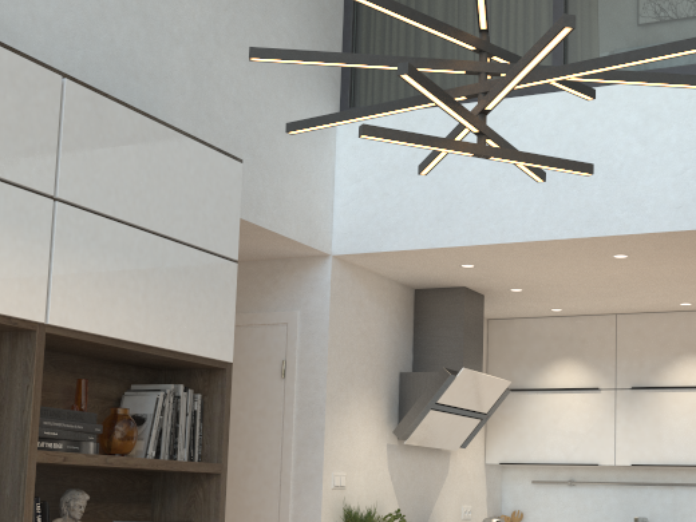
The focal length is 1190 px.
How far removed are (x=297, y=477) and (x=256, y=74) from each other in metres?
1.93

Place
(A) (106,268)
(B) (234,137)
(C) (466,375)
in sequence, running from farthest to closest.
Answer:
(C) (466,375)
(B) (234,137)
(A) (106,268)

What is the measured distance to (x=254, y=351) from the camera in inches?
238

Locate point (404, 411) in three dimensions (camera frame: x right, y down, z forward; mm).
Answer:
(311, 825, 6463)

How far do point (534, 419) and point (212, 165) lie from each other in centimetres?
366

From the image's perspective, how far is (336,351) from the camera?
592 cm

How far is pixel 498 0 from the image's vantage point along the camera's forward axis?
582cm

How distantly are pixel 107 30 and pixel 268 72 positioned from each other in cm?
111

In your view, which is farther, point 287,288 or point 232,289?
point 287,288

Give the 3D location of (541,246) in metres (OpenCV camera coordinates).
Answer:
(0.91, -0.07, 5.55)

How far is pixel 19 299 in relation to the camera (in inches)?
140

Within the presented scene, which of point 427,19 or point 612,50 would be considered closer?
point 427,19

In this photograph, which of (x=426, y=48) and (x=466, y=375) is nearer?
(x=426, y=48)

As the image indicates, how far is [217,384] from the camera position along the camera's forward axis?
4511 millimetres

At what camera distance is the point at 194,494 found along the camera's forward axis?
4.46 meters

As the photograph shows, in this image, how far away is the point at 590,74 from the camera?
2.63 metres

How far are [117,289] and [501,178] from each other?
2.24 meters

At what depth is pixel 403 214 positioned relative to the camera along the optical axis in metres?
5.79

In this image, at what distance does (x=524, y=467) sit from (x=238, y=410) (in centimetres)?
249

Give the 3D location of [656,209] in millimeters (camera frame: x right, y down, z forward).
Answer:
(1360, -229, 5183)

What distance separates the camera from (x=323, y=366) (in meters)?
5.84

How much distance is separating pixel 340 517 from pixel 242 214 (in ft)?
5.37

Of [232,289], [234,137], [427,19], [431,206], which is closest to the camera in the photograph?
[427,19]
